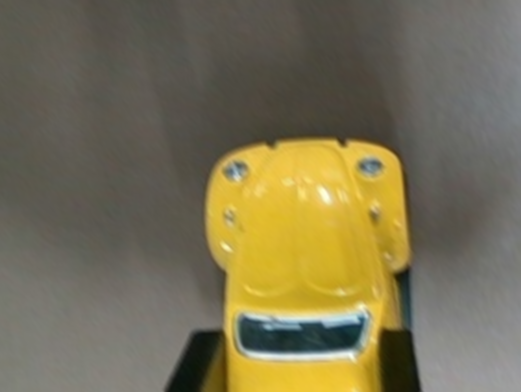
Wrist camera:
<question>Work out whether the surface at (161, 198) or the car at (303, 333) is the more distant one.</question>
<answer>surface at (161, 198)</answer>
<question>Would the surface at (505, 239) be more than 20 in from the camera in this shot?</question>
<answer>no</answer>
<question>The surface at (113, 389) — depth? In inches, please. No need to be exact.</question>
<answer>8</answer>
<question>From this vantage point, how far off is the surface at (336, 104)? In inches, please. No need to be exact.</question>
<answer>7</answer>
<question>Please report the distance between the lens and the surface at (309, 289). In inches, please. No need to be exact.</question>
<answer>6</answer>
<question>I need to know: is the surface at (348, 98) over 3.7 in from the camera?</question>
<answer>yes</answer>
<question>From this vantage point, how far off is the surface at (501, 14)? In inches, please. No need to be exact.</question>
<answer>6</answer>
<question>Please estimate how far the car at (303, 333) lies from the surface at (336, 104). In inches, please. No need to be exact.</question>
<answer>2</answer>
